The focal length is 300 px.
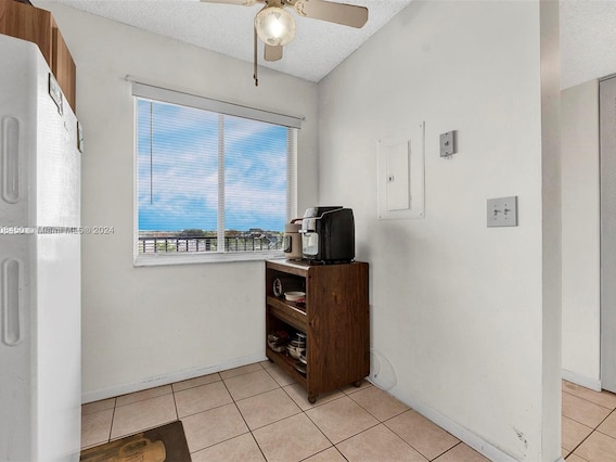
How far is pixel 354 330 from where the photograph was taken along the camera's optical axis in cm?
213

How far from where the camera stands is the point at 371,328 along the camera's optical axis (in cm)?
223

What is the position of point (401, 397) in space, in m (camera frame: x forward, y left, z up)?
(1.96, -0.63, -1.11)

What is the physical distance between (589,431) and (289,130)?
120 inches

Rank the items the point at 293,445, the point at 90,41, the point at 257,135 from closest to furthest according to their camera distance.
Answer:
the point at 293,445
the point at 90,41
the point at 257,135

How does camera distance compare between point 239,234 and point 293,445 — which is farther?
point 239,234

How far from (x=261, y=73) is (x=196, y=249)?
1.64 m

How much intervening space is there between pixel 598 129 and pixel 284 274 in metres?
2.72

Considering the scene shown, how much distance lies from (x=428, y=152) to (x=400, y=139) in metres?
0.27

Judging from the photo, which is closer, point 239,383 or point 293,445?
point 293,445

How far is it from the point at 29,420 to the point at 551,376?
5.99 ft

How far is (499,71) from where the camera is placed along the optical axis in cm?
142

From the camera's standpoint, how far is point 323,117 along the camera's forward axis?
2875mm

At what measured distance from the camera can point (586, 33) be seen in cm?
179

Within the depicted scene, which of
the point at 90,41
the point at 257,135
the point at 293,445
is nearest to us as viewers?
the point at 293,445

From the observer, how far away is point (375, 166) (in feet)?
7.29

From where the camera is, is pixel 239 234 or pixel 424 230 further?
pixel 239 234

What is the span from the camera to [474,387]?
1532 millimetres

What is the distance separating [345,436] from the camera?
5.39ft

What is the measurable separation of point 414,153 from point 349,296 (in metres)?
1.07

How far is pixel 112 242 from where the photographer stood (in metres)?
2.14

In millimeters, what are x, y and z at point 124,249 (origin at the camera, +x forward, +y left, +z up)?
(2178, 1293, -134)

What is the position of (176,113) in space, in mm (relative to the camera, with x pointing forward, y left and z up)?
(2406, 1030, 926)
